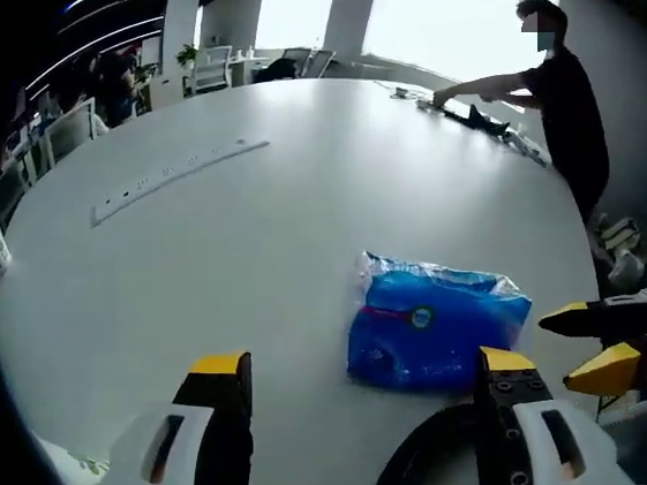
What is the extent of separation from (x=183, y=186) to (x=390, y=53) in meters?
2.49

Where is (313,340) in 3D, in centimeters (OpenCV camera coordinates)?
(-0.8, 6.4, 15.3)

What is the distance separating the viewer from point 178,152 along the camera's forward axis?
333 millimetres

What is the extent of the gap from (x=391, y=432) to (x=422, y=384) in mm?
37

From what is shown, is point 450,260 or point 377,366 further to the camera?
point 450,260

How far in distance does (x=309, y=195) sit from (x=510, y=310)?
0.22m

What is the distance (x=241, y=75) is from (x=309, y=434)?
3211 mm

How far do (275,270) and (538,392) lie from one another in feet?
0.61

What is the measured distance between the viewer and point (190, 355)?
0.13 metres

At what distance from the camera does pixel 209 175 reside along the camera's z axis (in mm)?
284

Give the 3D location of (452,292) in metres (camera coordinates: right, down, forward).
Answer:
(0.085, 0.033, 0.143)

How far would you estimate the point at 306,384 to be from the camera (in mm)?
131

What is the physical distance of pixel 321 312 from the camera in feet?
0.55

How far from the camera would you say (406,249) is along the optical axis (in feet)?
0.72

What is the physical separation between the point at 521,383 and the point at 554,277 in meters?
0.26

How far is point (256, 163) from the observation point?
0.31 meters

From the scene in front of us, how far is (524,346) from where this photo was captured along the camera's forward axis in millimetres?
146

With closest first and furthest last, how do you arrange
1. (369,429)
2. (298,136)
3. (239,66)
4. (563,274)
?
(369,429)
(563,274)
(298,136)
(239,66)

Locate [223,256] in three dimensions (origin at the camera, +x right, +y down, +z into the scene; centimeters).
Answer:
(-8.6, 1.1, 19.6)

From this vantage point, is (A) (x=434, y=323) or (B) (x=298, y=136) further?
(B) (x=298, y=136)

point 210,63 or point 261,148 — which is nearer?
point 261,148

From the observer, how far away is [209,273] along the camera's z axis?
0.599ft

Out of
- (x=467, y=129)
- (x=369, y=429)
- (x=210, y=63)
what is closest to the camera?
(x=369, y=429)
